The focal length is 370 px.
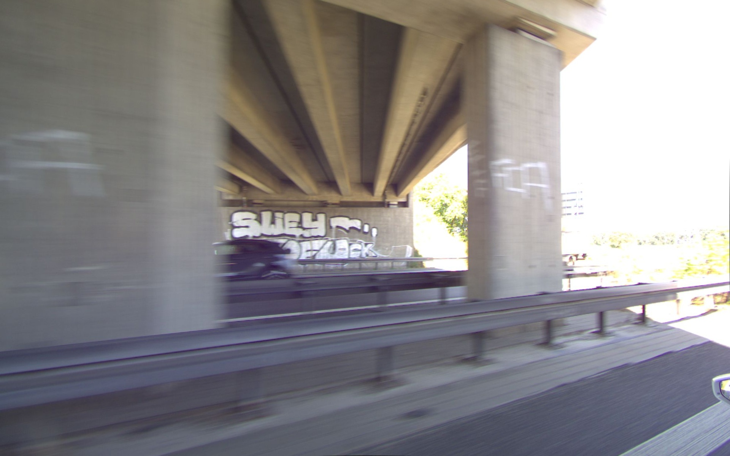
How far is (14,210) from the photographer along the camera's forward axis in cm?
276

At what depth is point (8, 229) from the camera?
2743 millimetres

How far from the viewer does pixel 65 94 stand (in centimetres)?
294

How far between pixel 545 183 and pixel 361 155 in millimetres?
15930

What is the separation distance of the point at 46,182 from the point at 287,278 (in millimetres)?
3431

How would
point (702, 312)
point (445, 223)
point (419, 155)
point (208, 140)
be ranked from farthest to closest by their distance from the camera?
point (445, 223)
point (419, 155)
point (702, 312)
point (208, 140)

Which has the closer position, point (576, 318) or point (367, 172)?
point (576, 318)

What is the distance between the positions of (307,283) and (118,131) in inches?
129

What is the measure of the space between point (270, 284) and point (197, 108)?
9.18 ft

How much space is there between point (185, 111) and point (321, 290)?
11.3ft

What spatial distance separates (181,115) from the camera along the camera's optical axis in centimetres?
352

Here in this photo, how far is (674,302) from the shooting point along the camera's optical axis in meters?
7.20

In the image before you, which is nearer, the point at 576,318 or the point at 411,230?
the point at 576,318

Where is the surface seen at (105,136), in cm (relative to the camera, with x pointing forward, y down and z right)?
(306, -74, -214)

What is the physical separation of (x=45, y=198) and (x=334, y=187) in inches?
1006

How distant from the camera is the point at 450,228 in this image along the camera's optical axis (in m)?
47.3

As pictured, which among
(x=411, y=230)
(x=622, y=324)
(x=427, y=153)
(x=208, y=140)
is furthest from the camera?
(x=411, y=230)

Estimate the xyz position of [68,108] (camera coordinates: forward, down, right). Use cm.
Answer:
(294, -92, -235)

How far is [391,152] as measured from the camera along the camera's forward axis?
16.5 meters

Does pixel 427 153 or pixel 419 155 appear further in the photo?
pixel 419 155

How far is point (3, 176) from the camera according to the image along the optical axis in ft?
8.94

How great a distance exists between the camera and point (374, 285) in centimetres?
639

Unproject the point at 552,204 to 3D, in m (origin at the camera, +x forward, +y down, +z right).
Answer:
(6.13, -0.42, 3.03)
